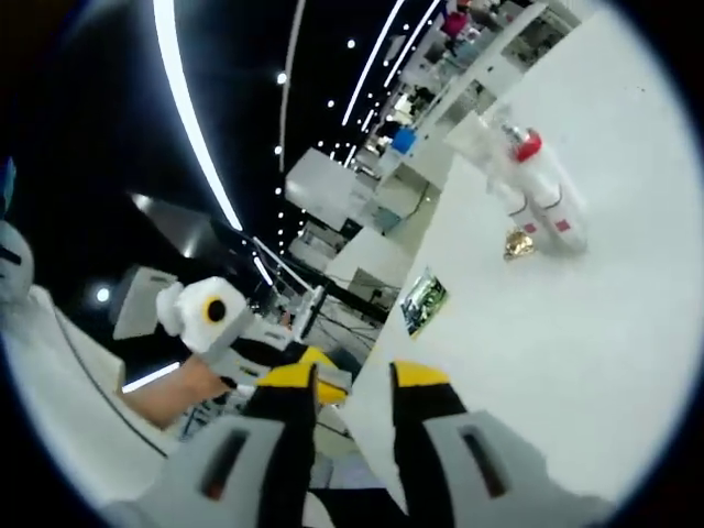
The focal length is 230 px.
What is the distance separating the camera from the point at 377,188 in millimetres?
3654

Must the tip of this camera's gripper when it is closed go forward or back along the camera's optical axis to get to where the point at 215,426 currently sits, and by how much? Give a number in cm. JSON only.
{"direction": "back", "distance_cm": 7.7}

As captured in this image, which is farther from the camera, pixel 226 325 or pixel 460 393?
pixel 460 393

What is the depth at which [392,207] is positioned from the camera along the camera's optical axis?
12.359 feet

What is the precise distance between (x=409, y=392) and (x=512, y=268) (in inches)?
11.08

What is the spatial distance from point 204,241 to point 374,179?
3.711 meters

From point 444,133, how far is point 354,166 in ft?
10.250

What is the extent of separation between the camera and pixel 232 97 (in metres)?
1.934

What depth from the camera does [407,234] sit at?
340.2cm

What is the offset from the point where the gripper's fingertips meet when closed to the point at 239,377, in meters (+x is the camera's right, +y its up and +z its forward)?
(-0.115, -0.051, 0.044)

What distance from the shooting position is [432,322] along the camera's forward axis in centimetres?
39.0

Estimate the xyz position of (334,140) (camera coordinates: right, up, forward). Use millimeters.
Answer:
(-457, 2970, 5109)

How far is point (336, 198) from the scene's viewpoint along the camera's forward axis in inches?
177.50

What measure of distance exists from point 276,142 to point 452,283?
408.2 centimetres

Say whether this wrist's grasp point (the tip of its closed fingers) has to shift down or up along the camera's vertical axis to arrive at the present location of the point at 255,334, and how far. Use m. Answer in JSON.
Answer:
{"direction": "down", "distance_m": 0.022}

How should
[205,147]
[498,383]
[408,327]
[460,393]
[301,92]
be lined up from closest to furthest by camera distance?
[498,383], [460,393], [408,327], [205,147], [301,92]

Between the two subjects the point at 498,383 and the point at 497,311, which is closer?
the point at 498,383

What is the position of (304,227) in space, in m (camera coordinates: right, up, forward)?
(-1.162, 0.797, 5.310)

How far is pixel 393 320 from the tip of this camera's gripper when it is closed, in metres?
0.442

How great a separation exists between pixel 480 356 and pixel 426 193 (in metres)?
3.806

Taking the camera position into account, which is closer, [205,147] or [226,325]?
[226,325]

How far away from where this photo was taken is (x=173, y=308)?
16.9 centimetres

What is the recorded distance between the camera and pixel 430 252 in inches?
22.55

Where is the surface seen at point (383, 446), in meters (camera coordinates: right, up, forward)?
(0.047, -0.295, 0.277)

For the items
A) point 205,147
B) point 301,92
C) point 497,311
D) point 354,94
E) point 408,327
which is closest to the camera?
point 497,311

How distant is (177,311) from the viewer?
17.0 centimetres

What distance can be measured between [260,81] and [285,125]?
115.2 cm
